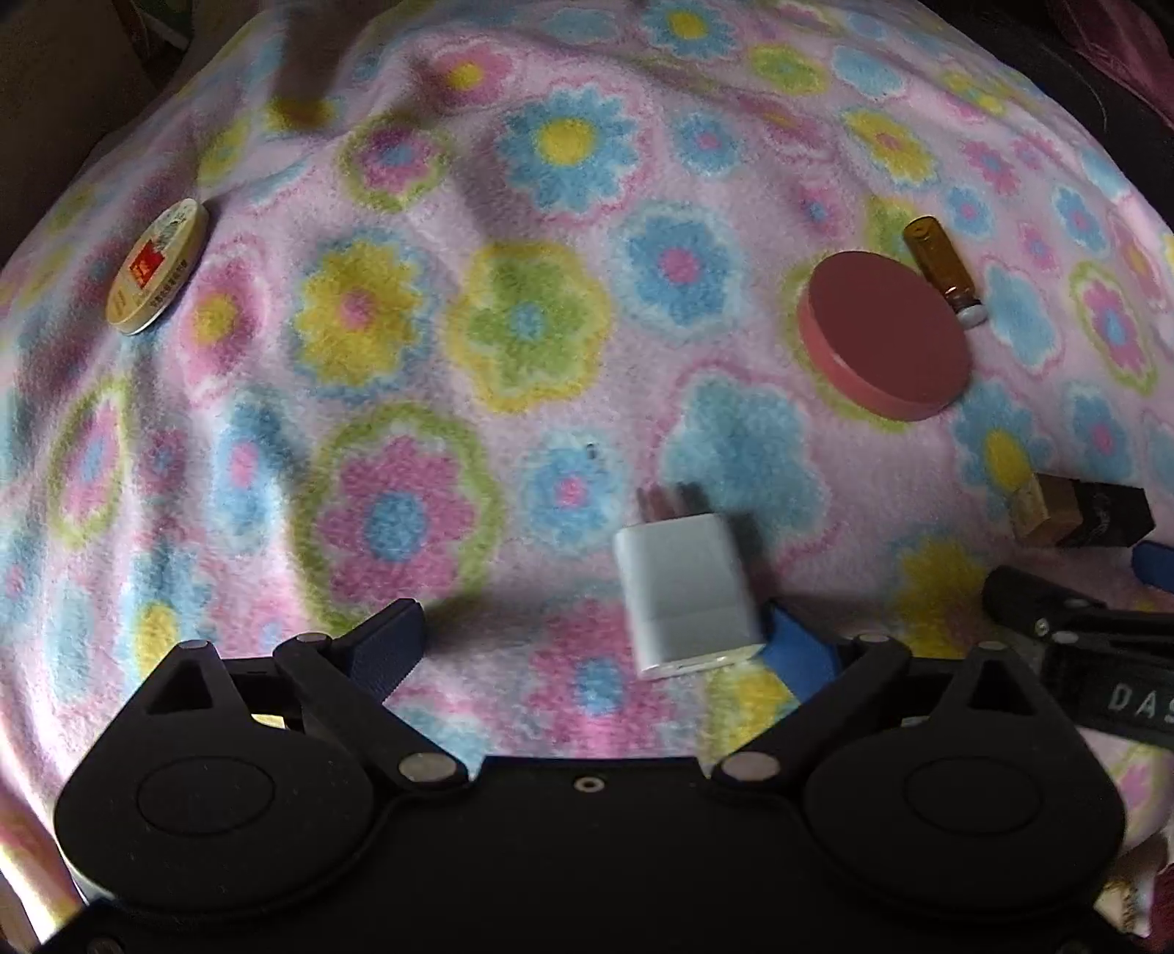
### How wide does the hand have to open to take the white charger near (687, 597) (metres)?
Maybe 0.032 metres.

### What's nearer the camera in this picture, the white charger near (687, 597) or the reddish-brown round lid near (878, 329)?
Going with the white charger.

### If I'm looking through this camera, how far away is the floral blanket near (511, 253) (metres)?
The floral blanket near (511, 253) sits about 0.198 metres away.

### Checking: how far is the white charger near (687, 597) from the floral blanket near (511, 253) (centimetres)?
I'd say 14.4 centimetres.

